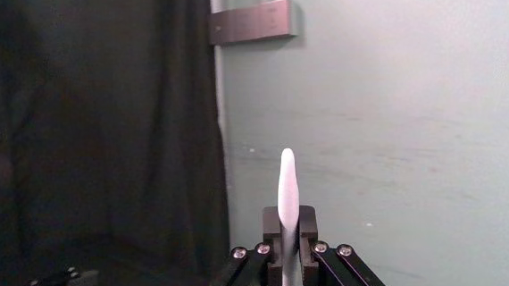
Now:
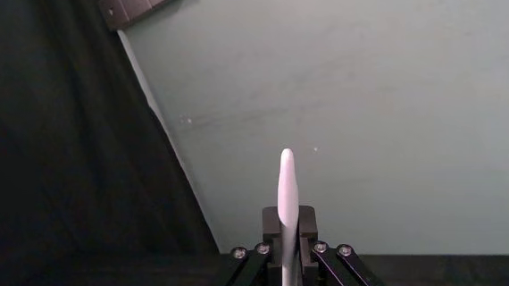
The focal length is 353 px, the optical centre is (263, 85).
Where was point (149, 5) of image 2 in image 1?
[257, 35]
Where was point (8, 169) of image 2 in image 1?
[84, 137]
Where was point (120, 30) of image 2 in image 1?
[218, 46]
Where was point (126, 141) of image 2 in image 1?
[187, 148]
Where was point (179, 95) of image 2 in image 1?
[250, 123]
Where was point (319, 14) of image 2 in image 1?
[420, 101]
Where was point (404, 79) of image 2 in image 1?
[488, 194]
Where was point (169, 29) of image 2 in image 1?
[265, 62]
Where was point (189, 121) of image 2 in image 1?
[251, 150]
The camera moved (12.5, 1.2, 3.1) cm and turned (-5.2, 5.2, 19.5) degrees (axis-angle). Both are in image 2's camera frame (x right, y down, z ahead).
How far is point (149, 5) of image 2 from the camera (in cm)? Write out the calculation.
In image 1: (257, 35)
Lens distortion: small
Without the rotation = (257, 35) rotated by (5.2, -5.2, -19.5) degrees = (203, 12)
Parallax in x = 203 − 149 = 54 px
Pixels from centre = 203 − 263 = -60 px
Depth = (focal length × move right − pixels from centre × move ahead) / parallax = (353 × 12.5 − (-60) × 3.1) / 54 = (4412.5 − (-186)) / 54 = 4598.5 / 54 = 85.2 cm
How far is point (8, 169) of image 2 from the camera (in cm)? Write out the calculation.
In image 1: (84, 137)
Lens distortion: small
Without the rotation = (84, 137) rotated by (5.2, -5.2, -19.5) degrees = (70, 171)
Parallax in x = 70 − 8 = 62 px
Pixels from centre = 70 − 263 = -193 px
Depth = (focal length × move right − pixels from centre × move ahead) / parallax = (353 × 12.5 − (-193) × 3.1) / 62 = (4412.5 − (-598.3)) / 62 = 5010.8 / 62 = 80.8 cm
